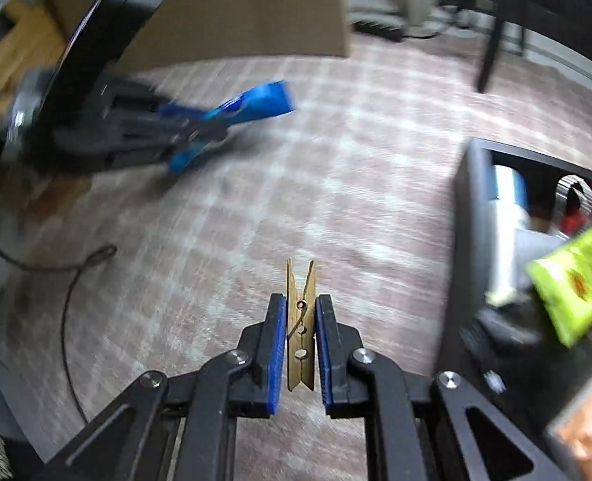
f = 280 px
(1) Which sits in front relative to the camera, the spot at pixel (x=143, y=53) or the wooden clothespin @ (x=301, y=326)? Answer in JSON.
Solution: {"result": "wooden clothespin @ (x=301, y=326)"}
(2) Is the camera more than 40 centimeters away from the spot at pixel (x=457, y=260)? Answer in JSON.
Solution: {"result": false}
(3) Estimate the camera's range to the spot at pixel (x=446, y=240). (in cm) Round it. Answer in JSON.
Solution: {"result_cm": 20}
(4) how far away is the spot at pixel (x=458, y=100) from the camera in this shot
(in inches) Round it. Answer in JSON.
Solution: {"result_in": 10}
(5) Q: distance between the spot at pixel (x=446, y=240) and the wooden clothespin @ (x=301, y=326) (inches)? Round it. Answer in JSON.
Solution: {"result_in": 6}
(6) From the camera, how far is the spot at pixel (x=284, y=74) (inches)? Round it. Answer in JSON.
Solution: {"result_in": 12}
